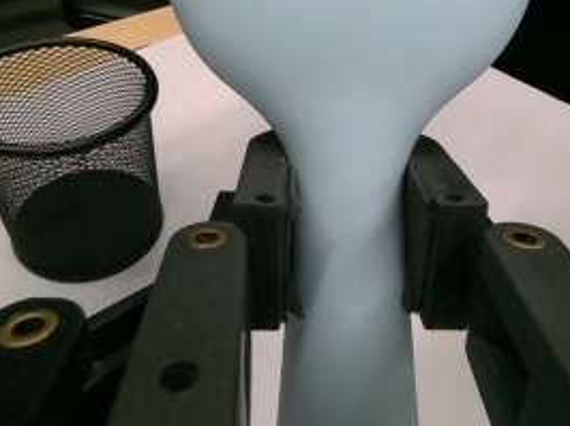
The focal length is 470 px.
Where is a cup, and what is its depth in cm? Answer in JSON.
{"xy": [48, 103], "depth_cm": 25.2}
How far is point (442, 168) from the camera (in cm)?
9.1
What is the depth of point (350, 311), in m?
0.084
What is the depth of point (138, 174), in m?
0.230
